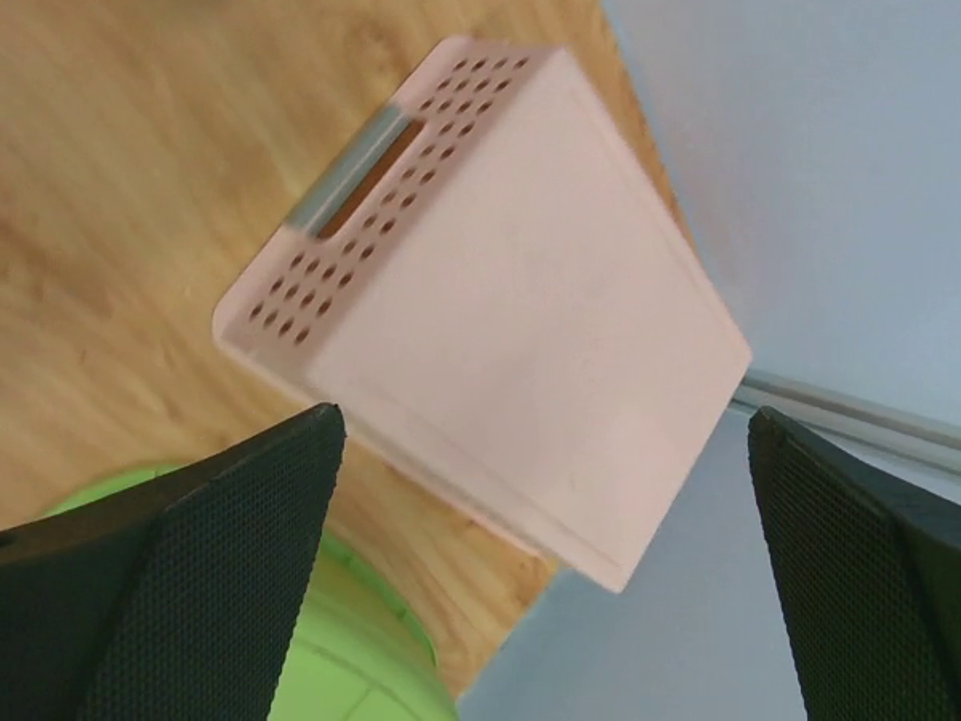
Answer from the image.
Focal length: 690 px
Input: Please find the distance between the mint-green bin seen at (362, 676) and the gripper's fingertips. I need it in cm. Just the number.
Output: 23.7
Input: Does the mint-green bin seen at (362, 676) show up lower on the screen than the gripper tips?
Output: yes
